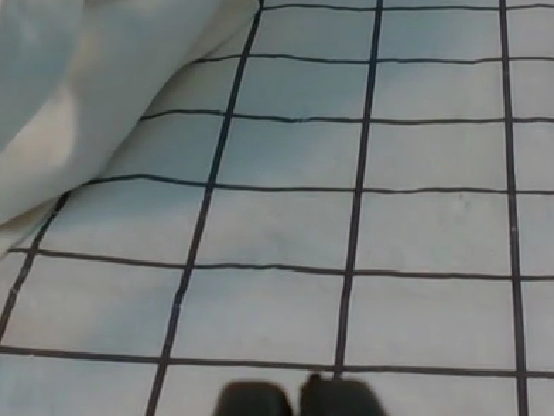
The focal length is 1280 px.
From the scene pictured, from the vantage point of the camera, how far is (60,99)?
0.365 meters

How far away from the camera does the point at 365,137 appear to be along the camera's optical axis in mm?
417

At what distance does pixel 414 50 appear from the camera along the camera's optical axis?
0.462 m

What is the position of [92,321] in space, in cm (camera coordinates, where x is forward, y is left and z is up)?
(35.4, 5.1, -3.1)

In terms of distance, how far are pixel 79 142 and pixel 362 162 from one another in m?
0.092

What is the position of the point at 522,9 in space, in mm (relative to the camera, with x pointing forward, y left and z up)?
(481, -92, 75)

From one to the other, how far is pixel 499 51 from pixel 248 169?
0.111 metres

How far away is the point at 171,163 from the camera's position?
40.9cm

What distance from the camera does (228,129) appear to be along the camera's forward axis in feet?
1.390

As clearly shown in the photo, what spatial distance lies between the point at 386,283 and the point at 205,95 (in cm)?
11.4

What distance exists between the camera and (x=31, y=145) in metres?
0.368

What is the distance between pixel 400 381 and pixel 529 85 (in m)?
0.154

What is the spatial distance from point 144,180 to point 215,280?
0.053 meters

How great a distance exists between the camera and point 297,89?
442mm

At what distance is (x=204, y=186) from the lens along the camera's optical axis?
0.399 meters

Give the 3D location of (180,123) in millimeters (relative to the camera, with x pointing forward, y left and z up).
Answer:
(428, 33, 28)

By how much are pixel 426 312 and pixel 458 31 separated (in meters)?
0.153

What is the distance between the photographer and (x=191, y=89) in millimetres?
445
